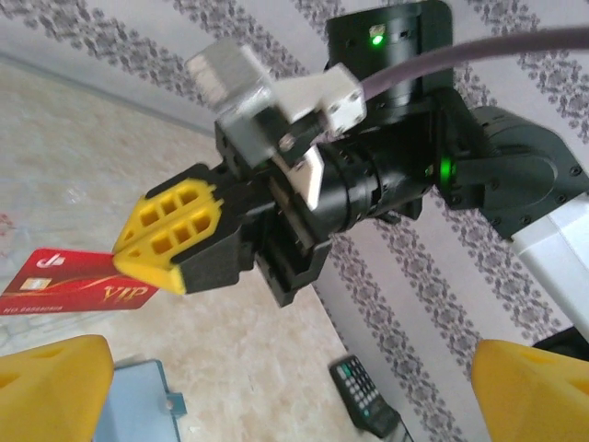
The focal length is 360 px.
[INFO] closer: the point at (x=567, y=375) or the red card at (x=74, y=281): the point at (x=567, y=375)
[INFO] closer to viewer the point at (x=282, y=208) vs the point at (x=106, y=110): the point at (x=282, y=208)
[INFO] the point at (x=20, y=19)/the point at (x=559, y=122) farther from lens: the point at (x=559, y=122)
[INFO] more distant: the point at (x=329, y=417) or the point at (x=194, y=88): the point at (x=194, y=88)
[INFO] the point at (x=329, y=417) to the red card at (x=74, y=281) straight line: 51.8cm
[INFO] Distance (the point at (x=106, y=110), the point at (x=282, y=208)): 48.5cm
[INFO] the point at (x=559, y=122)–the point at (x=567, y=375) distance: 77.3cm
